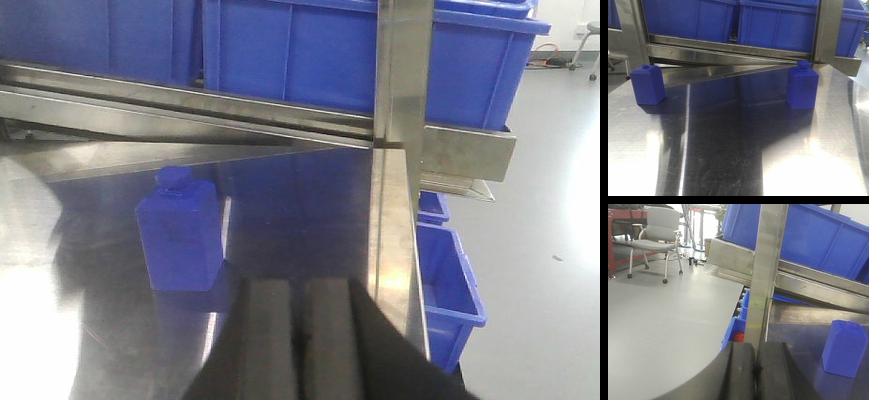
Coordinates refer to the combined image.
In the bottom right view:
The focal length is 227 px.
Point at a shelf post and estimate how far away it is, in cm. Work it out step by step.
Pixel: (765, 273)
Edges: (752, 276), (775, 280)
Size in pixels = sqrt((775 - 752)^2 + (280 - 276)^2) = 23 px
Physical size: about 6.0 cm
Distance = focal length * physical size / size in pixels = 227 * 6.0 / 23 = 59.2 cm
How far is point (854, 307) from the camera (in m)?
0.611
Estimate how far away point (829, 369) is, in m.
0.338
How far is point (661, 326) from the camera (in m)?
1.840
